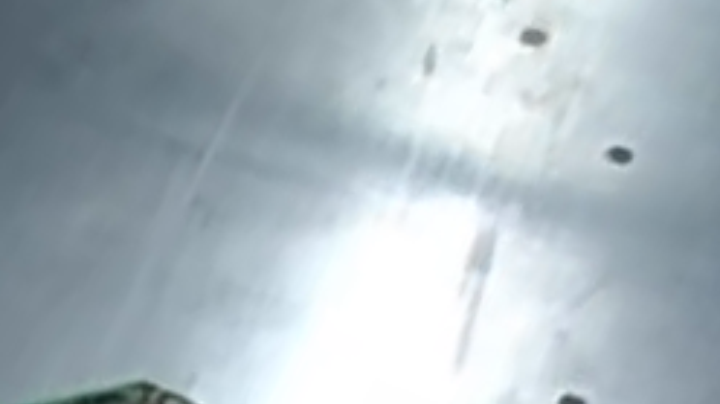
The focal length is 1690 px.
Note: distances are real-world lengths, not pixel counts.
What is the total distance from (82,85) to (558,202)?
0.19 metres

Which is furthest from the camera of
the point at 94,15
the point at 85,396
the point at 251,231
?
the point at 94,15

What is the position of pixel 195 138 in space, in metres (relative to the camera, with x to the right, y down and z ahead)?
(-0.062, -0.024, 0.645)

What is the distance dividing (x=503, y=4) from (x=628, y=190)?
0.12 m

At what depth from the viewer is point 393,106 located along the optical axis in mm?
659

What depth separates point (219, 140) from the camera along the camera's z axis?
643 millimetres

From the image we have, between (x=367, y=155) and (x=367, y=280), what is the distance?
0.06 m

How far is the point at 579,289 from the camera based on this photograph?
59.2 cm

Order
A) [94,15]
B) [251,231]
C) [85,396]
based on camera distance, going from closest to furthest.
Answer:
[85,396] < [251,231] < [94,15]

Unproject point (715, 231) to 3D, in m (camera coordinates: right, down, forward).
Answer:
(0.129, 0.010, 0.609)

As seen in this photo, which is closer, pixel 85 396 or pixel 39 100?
pixel 85 396

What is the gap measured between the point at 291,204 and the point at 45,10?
0.469 ft

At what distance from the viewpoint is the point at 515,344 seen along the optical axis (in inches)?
22.76

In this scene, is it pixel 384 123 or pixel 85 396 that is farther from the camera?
pixel 384 123

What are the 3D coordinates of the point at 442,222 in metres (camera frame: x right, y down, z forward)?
(0.030, 0.007, 0.613)

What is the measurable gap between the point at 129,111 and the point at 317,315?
119 millimetres

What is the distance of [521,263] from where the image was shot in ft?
1.97

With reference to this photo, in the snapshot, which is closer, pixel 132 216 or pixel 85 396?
pixel 85 396

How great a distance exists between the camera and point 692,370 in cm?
57.1

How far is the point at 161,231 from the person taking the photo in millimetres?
608

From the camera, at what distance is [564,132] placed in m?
0.65

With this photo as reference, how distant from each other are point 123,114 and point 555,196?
0.17 meters

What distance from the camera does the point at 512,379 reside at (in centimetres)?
56.9
